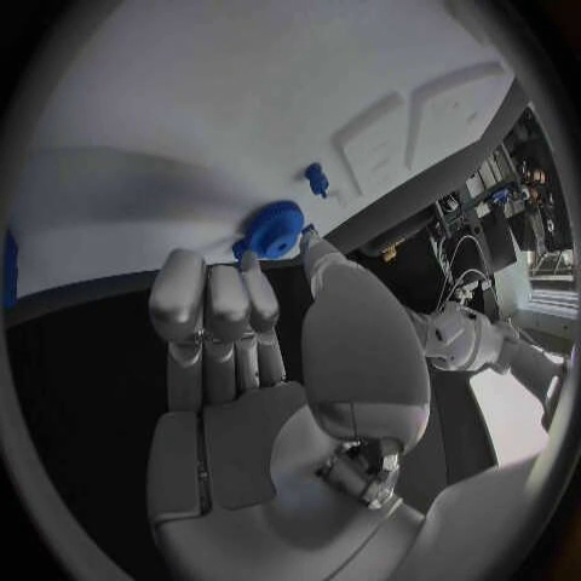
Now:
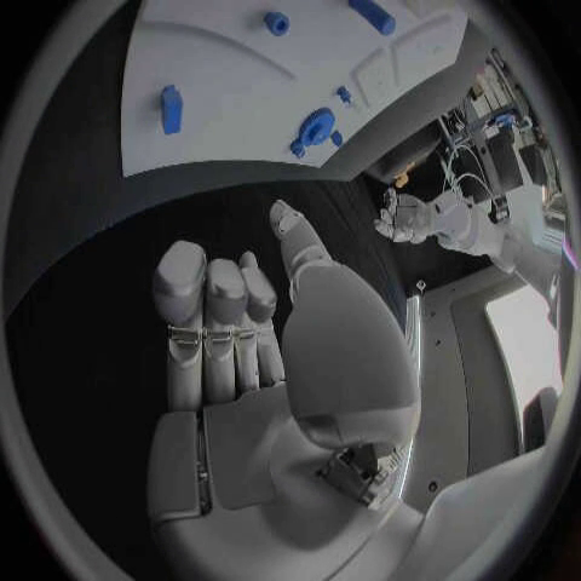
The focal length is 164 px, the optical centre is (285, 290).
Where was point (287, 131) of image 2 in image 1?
[219, 234]
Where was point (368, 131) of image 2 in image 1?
[359, 220]
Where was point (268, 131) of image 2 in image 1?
[180, 238]
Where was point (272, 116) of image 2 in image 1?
[178, 221]
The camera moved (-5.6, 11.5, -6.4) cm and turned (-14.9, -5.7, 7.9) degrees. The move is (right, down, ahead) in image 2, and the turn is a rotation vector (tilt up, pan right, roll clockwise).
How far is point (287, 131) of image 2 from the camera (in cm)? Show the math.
In image 1: (219, 234)
Lens distortion: too large to triangulate
Depth ≈ 19.2 cm
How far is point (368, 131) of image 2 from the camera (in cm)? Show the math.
In image 1: (359, 220)
Lens distortion: too large to triangulate
Depth ≈ 30.1 cm
